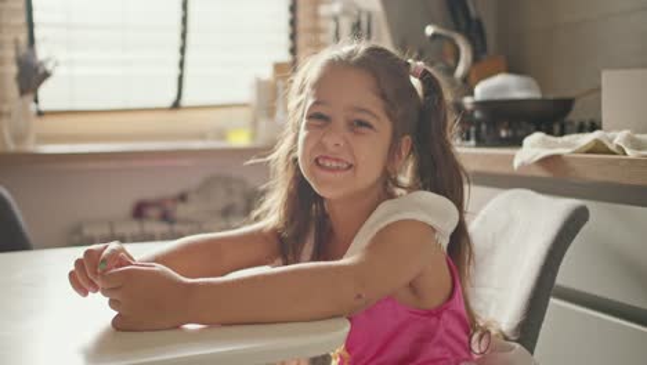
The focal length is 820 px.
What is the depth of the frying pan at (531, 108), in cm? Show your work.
Endpoints: (461, 103), (598, 93)
Actual size ~ 32.7 cm
Size in the image = sqrt((598 - 461)**2 + (103 - 93)**2) = 137 px
Distance = focal length * actual size / size in the image = 820 * 32.7 / 137 = 195.7 cm
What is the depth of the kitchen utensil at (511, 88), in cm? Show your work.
Endpoints: (473, 89), (539, 86)
Actual size ~ 16.5 cm
Size in the image = sqrt((539 - 473)**2 + (89 - 86)**2) = 66 px
Distance = focal length * actual size / size in the image = 820 * 16.5 / 66 = 205.0 cm
